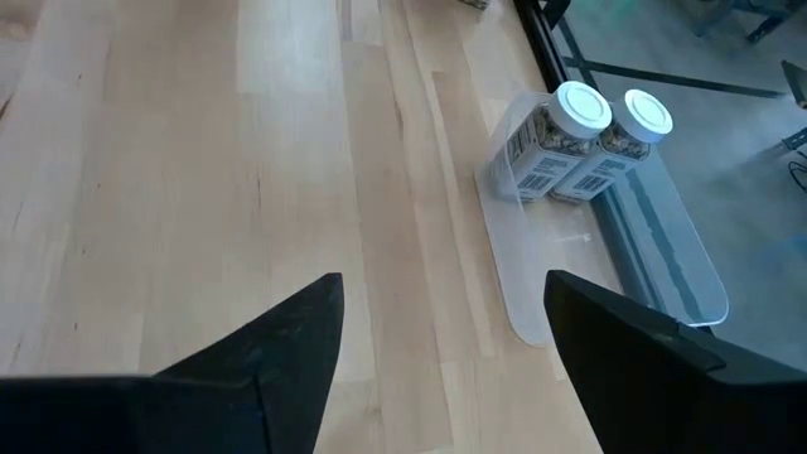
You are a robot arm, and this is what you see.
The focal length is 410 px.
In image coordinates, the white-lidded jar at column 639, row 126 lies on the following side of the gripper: right.
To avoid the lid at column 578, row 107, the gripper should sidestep left.
